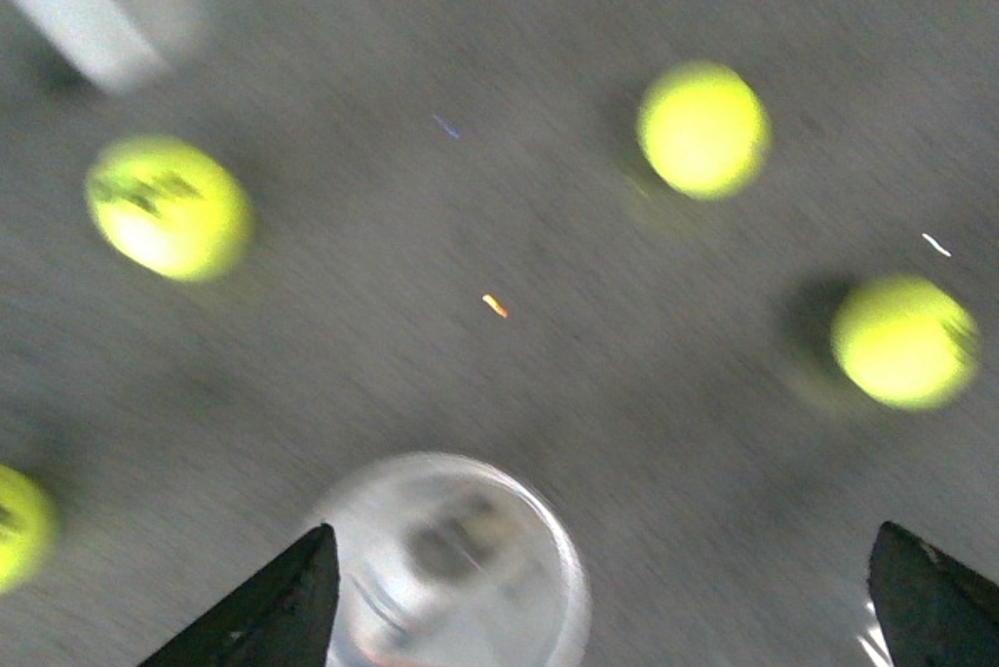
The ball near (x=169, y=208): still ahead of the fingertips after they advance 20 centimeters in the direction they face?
yes
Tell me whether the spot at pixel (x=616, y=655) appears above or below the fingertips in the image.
below
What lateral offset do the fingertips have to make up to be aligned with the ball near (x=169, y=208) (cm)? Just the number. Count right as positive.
-19.2
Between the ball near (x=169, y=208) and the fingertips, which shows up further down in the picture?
the fingertips
